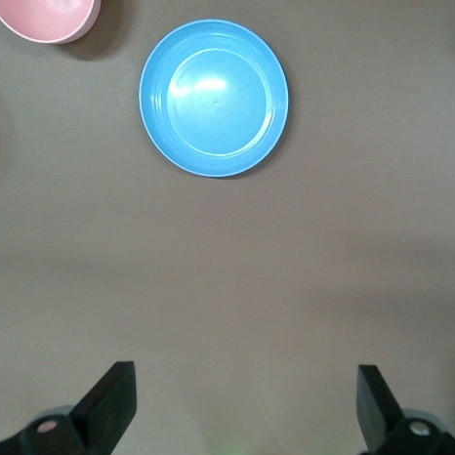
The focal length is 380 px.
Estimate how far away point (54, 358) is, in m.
0.624
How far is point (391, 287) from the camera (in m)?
0.577
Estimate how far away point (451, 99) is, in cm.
51.2
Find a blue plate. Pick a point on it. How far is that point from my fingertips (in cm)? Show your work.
Where the fingertips would meet: at (250, 373), depth ≈ 16.4 cm
Blue plate: at (215, 98), depth ≈ 51.6 cm
Ahead = object depth − fingertip depth = 51.6 − 16.4 = 35.2 cm
Right of the fingertips ≈ -7.1 cm
Down from the fingertips ≈ -24.8 cm
Distance = √(ahead² + right² + down²) = √(35.2² + (-7.1)² + (-24.8)²) = 43.6 cm
